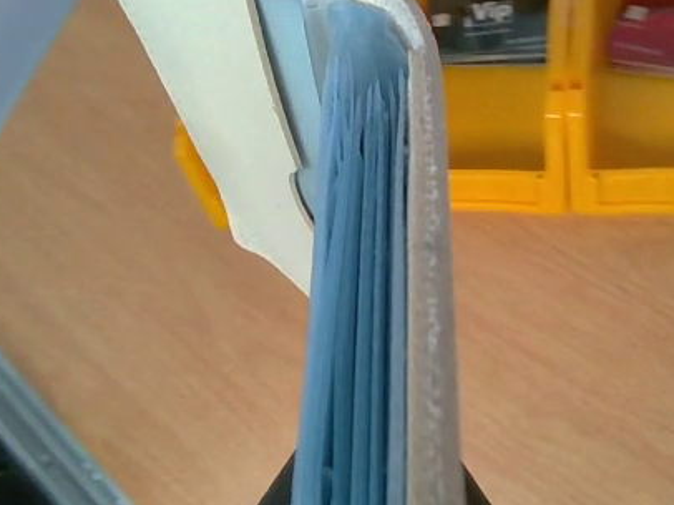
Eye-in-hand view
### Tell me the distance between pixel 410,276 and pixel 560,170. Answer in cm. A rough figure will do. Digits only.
31

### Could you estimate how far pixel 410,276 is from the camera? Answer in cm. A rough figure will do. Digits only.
7

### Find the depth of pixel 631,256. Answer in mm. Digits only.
372

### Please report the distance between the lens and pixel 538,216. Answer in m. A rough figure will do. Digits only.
0.40

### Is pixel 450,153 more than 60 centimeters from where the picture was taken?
Nope.

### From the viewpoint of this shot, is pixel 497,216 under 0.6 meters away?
Yep.

